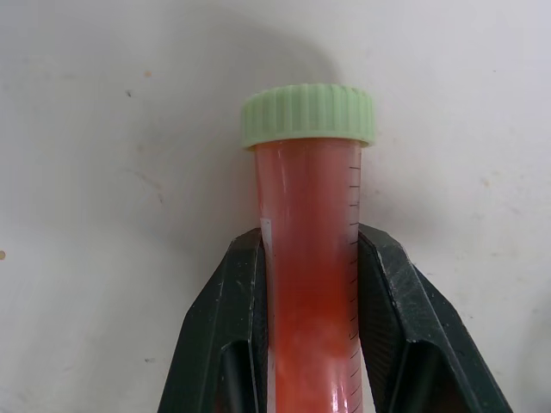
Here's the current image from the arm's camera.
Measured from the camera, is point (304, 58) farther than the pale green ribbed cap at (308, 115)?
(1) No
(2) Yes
(2) Yes
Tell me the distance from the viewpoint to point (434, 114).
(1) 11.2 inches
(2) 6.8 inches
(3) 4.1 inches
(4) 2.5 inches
(3) 4.1 inches
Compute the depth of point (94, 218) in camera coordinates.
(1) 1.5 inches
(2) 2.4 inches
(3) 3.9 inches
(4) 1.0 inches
(3) 3.9 inches
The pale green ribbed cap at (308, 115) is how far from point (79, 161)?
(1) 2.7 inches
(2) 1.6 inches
(1) 2.7 inches
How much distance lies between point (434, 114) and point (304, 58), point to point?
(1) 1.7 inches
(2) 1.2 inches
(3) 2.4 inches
(1) 1.7 inches
